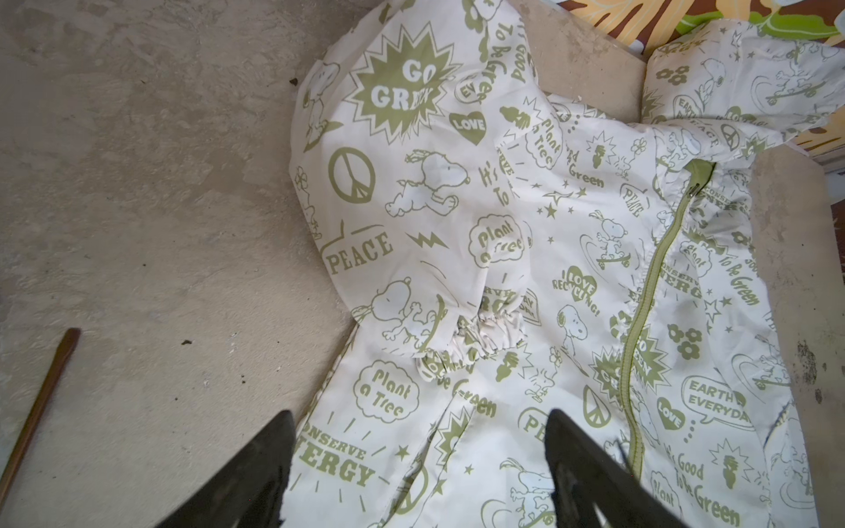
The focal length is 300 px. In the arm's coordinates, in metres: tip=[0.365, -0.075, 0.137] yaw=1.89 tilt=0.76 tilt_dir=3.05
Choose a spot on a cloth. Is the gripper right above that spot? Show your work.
Cloth: pixel (582, 268)
Going straight down, the gripper lands at: (360, 376)
Error right in the image ≈ 0.216 m
Error up in the image ≈ 0.083 m
Image right, in the arm's axes = (cos(yaw), sin(yaw)) = (cos(1.89), sin(1.89)) = (-0.314, 0.949)
Image up, in the arm's axes = (-sin(yaw), cos(yaw)) = (-0.949, -0.314)
Move = error right × image right + error up × image up = 0.216 × (-0.314, 0.949) + 0.083 × (-0.949, -0.314) = (-0.147, 0.179) m
New position = tip + move = (0.365, -0.075) + (-0.147, 0.179) = (0.218, 0.104) m
Length of the move = √((-0.147)² + 0.179²) = 0.232 m
Lined up (within 0.02 m)? 0.232 ≥ 0.02, so no
